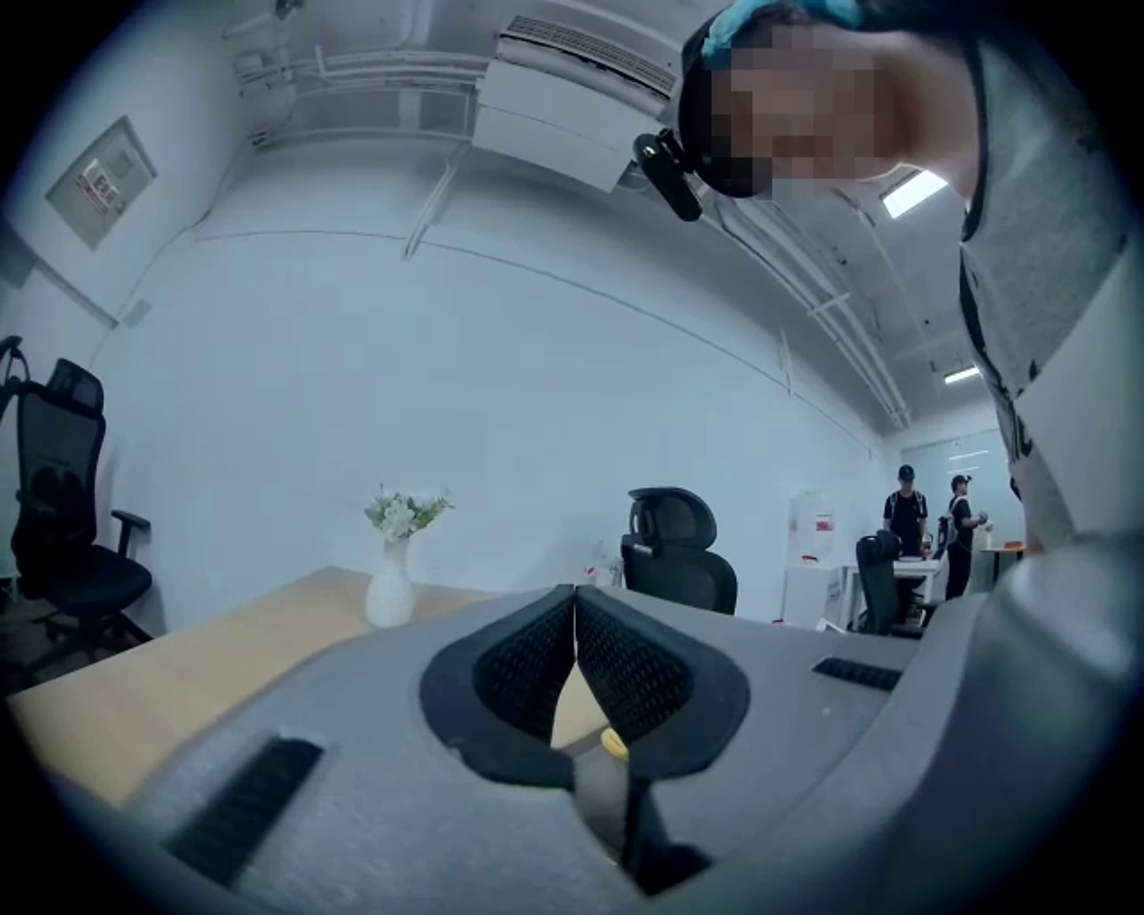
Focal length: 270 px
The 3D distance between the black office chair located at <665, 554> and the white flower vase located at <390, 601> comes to 0.663 m.
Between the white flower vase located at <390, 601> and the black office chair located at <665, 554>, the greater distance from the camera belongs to the black office chair.
